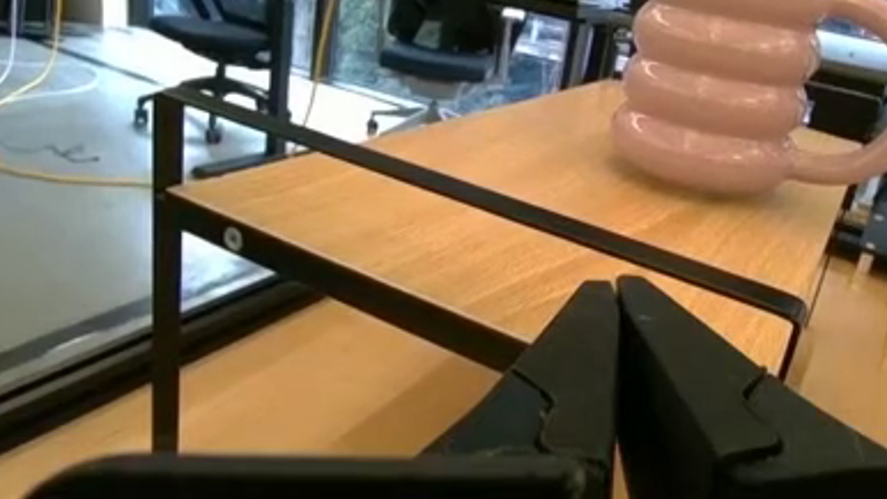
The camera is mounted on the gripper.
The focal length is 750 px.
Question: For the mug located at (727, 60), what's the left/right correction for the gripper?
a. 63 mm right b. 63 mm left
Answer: a. 63 mm right

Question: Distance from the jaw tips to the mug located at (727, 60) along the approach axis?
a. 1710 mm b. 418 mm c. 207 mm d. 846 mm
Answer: c. 207 mm

